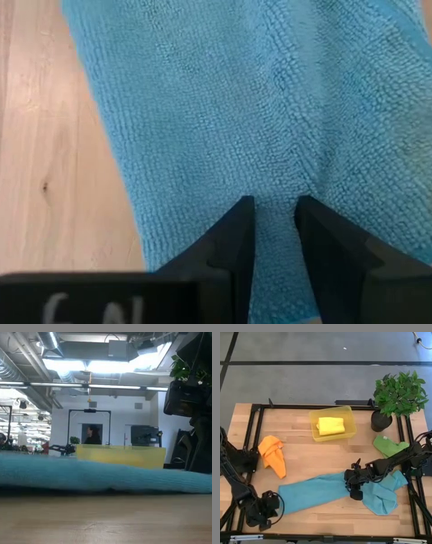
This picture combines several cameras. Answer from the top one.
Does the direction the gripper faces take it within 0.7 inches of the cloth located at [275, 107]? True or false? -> false
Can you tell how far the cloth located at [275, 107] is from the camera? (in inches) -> 4.2 inches
